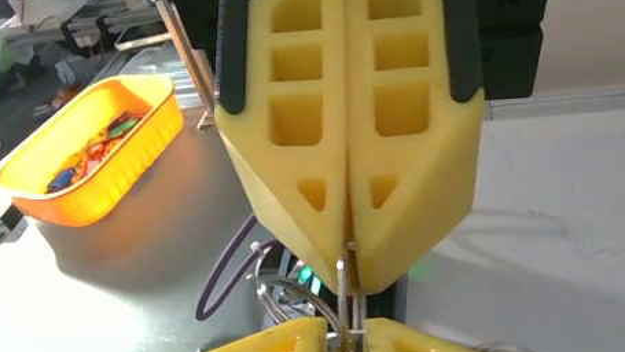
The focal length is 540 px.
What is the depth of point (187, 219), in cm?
61.6
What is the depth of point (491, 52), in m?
0.149
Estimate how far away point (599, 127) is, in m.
0.585
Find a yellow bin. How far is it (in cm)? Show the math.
Position in the image: (25, 173)
Edge pixels: (26, 212), (172, 82)
Span in the image = √((172 - 26)² + (212 - 82)²) = 195 px
Actual span ≈ 24.0 cm
Depth = focal length · actual span / span in the image = 540 · 24.0 / 195 = 66.5 cm
